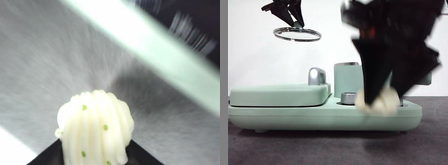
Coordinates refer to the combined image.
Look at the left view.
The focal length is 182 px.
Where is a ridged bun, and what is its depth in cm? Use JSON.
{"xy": [94, 136], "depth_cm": 9.8}
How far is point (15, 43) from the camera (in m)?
0.194
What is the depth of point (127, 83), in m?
0.181
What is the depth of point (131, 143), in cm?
10.6
